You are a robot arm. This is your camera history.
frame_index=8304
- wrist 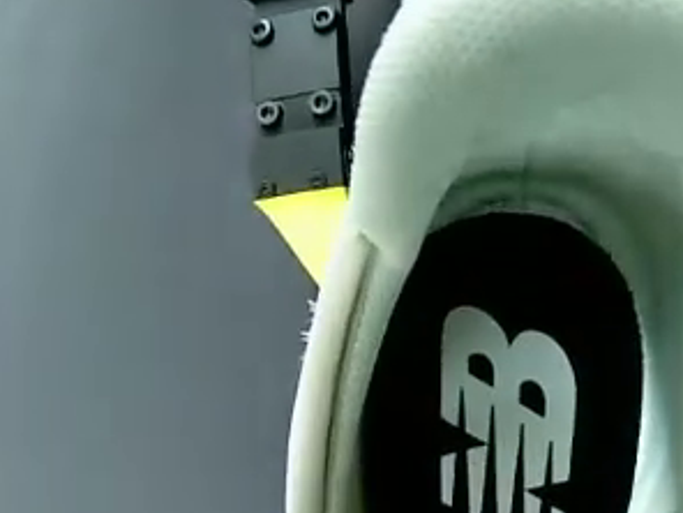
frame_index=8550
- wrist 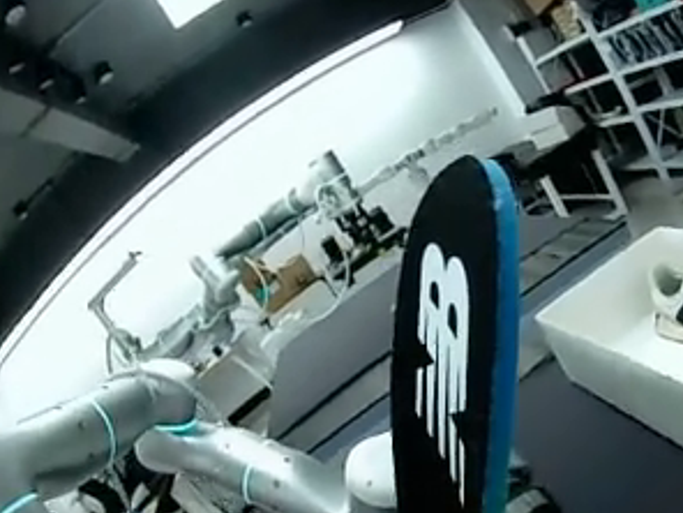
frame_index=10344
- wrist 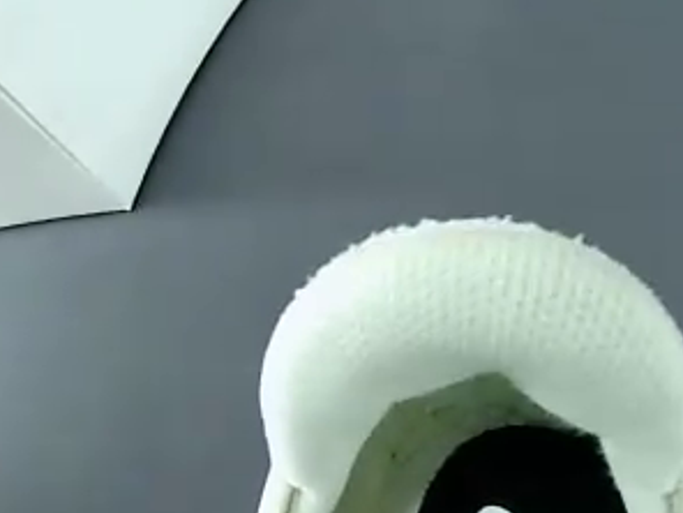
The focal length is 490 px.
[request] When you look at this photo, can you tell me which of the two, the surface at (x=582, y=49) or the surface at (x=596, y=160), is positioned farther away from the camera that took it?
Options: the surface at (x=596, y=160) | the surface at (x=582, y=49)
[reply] the surface at (x=582, y=49)
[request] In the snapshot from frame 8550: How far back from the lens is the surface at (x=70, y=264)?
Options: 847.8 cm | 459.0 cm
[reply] 459.0 cm
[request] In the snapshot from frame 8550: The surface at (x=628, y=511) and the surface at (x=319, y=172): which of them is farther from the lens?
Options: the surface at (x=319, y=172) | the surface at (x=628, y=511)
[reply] the surface at (x=319, y=172)
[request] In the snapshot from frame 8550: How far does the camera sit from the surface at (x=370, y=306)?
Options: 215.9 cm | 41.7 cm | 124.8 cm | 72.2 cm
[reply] 215.9 cm
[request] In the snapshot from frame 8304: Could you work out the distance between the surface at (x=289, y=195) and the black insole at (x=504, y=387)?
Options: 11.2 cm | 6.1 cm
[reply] 6.1 cm
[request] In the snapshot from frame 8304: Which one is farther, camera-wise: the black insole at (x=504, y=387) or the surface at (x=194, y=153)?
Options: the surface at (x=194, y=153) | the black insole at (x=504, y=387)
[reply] the surface at (x=194, y=153)
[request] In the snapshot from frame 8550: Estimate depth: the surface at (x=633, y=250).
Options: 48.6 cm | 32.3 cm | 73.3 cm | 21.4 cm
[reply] 73.3 cm
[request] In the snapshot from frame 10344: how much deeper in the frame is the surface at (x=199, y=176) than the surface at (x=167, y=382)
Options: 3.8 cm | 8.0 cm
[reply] 3.8 cm
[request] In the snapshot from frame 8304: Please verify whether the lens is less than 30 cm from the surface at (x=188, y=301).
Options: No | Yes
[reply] Yes
